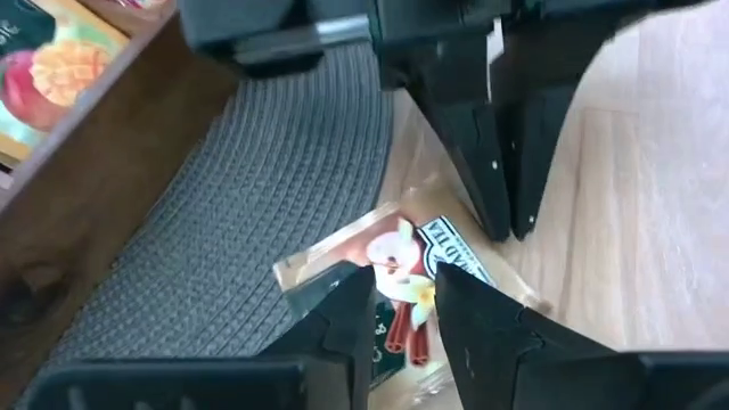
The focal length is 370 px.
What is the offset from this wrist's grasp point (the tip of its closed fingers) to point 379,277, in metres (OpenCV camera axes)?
(-0.006, 0.006, 0.028)

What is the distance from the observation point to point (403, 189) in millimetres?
154

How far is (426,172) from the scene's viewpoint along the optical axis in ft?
0.513

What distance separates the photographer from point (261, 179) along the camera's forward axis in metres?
0.167

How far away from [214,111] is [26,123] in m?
0.073

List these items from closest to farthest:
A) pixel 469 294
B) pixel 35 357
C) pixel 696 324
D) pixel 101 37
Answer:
1. pixel 469 294
2. pixel 696 324
3. pixel 35 357
4. pixel 101 37

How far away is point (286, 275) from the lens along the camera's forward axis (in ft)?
0.477

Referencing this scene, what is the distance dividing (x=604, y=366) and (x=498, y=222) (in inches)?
3.78

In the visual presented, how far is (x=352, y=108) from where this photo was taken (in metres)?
0.175

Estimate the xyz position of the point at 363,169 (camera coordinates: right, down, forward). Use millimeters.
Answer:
(-2, -17, 161)

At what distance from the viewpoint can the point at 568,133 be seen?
0.153 meters

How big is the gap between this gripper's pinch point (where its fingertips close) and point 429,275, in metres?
0.030

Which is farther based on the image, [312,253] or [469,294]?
[312,253]

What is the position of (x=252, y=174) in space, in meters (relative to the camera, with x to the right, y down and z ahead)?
(-0.053, -0.016, 0.169)

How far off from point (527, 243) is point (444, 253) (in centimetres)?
3.1

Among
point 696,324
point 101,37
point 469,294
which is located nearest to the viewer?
point 469,294

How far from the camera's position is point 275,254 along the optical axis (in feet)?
0.501

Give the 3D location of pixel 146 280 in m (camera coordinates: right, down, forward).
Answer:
(-0.095, 0.031, 0.157)

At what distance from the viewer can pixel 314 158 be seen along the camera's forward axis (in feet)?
0.547

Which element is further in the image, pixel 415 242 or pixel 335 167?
pixel 335 167

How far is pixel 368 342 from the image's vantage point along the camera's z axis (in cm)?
8.2

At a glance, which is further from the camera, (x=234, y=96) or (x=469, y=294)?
(x=234, y=96)

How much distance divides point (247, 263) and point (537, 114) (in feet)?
0.405

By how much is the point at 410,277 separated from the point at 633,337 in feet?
0.250

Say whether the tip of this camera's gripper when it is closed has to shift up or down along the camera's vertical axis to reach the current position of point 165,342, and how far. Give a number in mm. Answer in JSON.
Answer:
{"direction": "down", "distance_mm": 34}

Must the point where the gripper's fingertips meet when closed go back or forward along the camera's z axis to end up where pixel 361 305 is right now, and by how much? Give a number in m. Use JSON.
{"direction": "back", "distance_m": 0.033}

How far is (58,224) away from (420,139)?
0.488 feet
